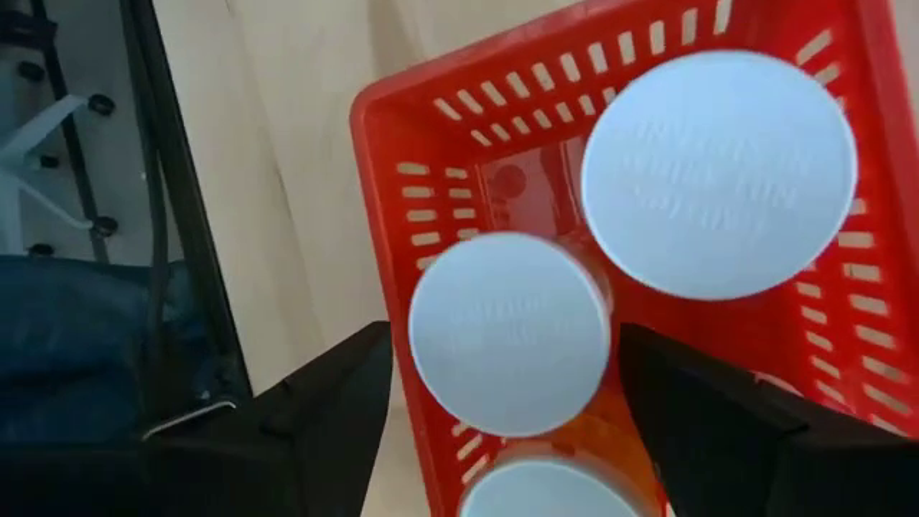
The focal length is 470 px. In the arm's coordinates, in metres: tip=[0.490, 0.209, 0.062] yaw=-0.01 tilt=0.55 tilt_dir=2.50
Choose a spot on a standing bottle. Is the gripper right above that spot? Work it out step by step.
Standing bottle: pixel (510, 333)
Where the gripper would land: (512, 339)
Offset right in the picture ≈ 0.008 m
Offset up in the picture ≈ 0.005 m
Picture right, in the arm's axes = (cos(yaw), sin(yaw)) = (cos(-0.01), sin(-0.01)) = (1.000, -0.010)
Picture up, in the arm's axes = (-sin(yaw), cos(yaw)) = (0.010, 1.000)
Move = offset right · picture right + offset up · picture up = 0.008 · (1.000, -0.010) + 0.005 · (0.010, 1.000) = (0.008, 0.005) m
Goal = tip + move = (0.490, 0.209) + (0.008, 0.005) = (0.498, 0.214) m
Distance to move = √(0.008² + 0.005²) = 0.009 m
Lined up (within 0.02 m)? 0.009 < 0.02, so yes
